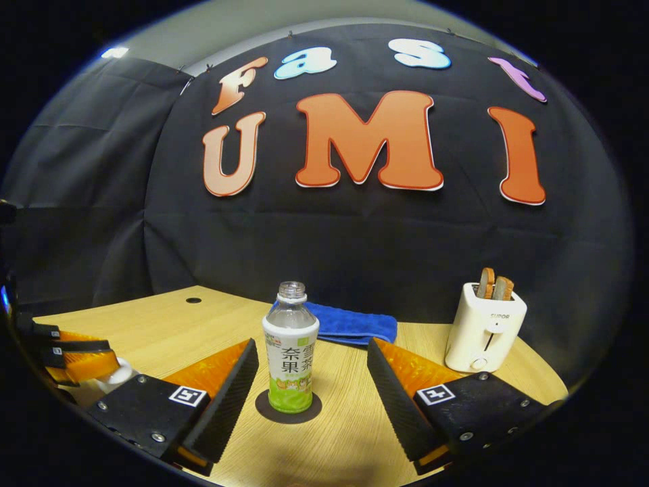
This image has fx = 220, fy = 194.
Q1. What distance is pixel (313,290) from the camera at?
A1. 0.563m

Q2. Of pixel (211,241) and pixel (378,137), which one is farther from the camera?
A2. Pixel (211,241)

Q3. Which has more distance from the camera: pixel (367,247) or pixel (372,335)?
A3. Pixel (367,247)

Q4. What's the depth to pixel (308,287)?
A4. 0.566m

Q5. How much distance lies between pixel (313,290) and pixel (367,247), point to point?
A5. 0.194m

